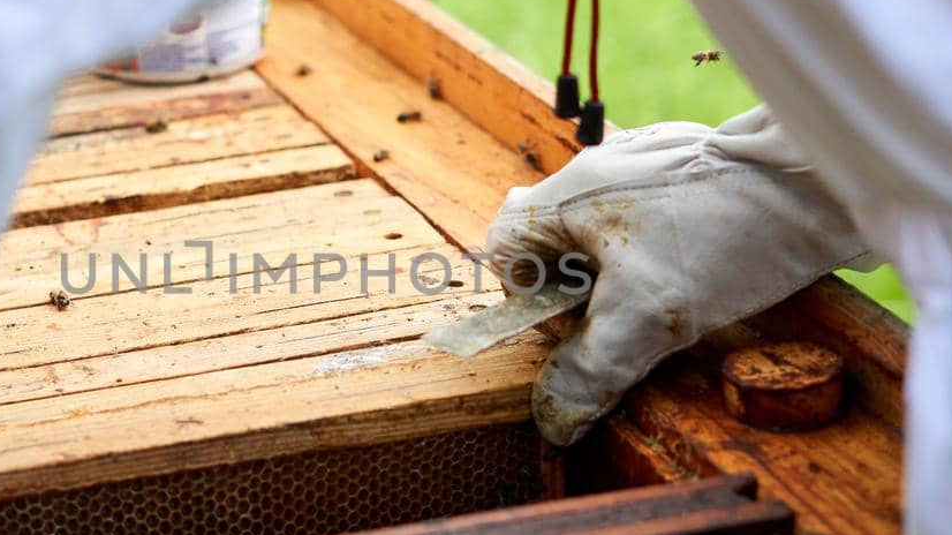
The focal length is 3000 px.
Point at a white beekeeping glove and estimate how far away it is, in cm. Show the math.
Location: (669, 247)
Endpoints: (536, 384), (806, 163)
Apparent span = sqrt((806 - 536)^2 + (384 - 163)^2) = 349 px
True span ≈ 17.6 cm
Distance = focal length * true span / apparent span = 3000 * 17.6 / 349 = 151.3 cm
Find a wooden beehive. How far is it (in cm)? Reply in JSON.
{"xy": [256, 434], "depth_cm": 147.6}
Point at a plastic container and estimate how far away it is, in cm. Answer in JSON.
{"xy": [208, 35], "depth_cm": 205.8}
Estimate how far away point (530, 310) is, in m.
1.547
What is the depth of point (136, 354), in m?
1.577
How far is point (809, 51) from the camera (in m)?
1.238
